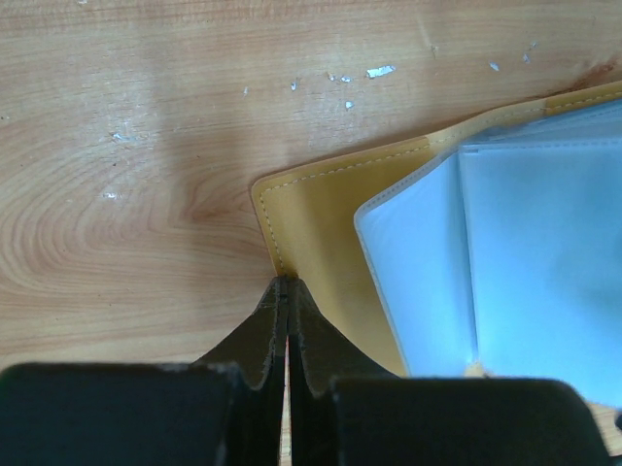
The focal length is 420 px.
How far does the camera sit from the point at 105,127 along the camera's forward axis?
4.69 inches

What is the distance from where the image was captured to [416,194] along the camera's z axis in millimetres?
132

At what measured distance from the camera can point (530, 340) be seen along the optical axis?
0.155 metres

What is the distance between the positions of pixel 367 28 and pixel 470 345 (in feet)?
0.405

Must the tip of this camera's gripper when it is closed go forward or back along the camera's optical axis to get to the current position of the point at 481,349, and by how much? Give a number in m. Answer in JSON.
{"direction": "forward", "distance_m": 0.020}

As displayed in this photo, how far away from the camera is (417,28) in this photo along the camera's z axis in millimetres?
127

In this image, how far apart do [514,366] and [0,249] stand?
0.609 feet

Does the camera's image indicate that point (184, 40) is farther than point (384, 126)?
No

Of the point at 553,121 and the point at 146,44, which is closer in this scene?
the point at 146,44

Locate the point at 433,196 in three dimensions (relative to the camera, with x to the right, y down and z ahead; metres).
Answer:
(0.039, -0.012, 0.138)

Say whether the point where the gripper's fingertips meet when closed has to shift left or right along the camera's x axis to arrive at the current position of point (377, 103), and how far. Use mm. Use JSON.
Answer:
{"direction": "right", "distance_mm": 29}

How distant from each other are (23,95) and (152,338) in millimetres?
88

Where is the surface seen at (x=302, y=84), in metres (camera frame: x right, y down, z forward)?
(-0.003, -0.044, 0.126)

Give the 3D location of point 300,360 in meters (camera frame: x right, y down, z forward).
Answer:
(-0.002, 0.024, 0.078)

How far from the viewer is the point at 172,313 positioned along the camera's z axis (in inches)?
5.81

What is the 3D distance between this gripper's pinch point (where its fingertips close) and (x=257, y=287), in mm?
11

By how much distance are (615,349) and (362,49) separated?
12.3 centimetres

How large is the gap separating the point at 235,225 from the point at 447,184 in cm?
7.1

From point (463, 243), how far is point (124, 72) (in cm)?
12.2

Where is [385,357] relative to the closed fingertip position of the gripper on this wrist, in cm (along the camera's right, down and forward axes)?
(3.8, 3.1, 2.2)

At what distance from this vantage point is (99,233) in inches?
5.15

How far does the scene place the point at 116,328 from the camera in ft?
0.476

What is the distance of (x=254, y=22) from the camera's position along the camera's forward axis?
117 millimetres

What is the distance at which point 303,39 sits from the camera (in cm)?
12.1

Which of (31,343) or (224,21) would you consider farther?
(31,343)
